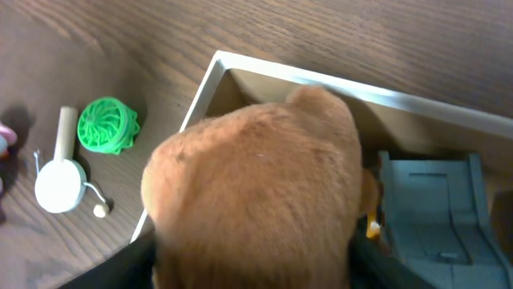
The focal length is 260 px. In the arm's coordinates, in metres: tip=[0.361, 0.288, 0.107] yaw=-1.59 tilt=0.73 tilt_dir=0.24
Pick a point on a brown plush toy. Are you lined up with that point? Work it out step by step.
Brown plush toy: pixel (256, 193)
Spot straight below the gripper: (253, 239)
Error right in the picture ≈ 0.007 m
Error up in the picture ≈ 0.014 m
Picture right, in the arm's axes = (cos(yaw), sin(yaw)) = (cos(-1.59), sin(-1.59)) = (-0.019, -1.000)
Picture up, in the arm's axes = (-sin(yaw), cos(yaw)) = (1.000, -0.019)
Move = error right × picture right + error up × picture up = 0.007 × (-0.019, -1.000) + 0.014 × (1.000, -0.019) = (0.014, -0.007) m
Goal = tip + move = (0.361, 0.288) + (0.014, -0.007) = (0.375, 0.281) m
Distance to move = √(0.014² + (-0.007)²) = 0.016 m
Lined up (within 0.02 m)? 0.016 < 0.02, so yes
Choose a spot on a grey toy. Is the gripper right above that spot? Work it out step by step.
Grey toy: pixel (437, 209)
Spot straight below the gripper: (253, 239)
Error right in the picture ≈ 0.081 m
Error up in the picture ≈ 0.012 m
Picture right, in the arm's axes = (cos(yaw), sin(yaw)) = (cos(-1.59), sin(-1.59)) = (-0.019, -1.000)
Picture up, in the arm's axes = (-sin(yaw), cos(yaw)) = (1.000, -0.019)
Move = error right × picture right + error up × picture up = 0.081 × (-0.019, -1.000) + 0.012 × (1.000, -0.019) = (0.010, -0.081) m
Goal = tip + move = (0.361, 0.288) + (0.010, -0.081) = (0.371, 0.207) m
Distance to move = √(0.010² + (-0.081)²) = 0.082 m
Lined up (within 0.02 m)? 0.082 ≥ 0.02, so no
